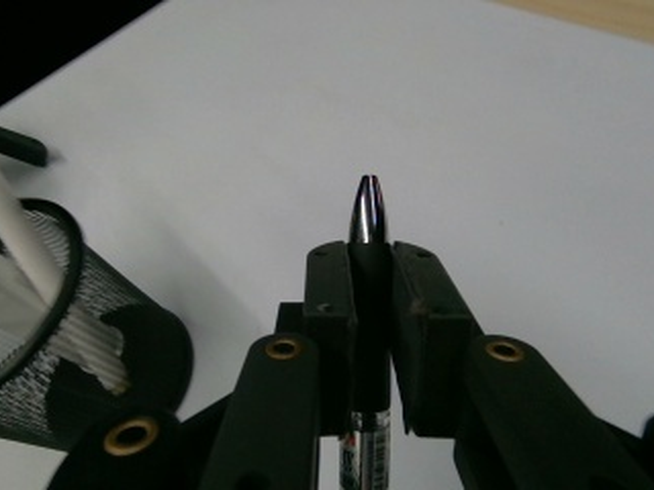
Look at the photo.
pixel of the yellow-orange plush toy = not in this picture
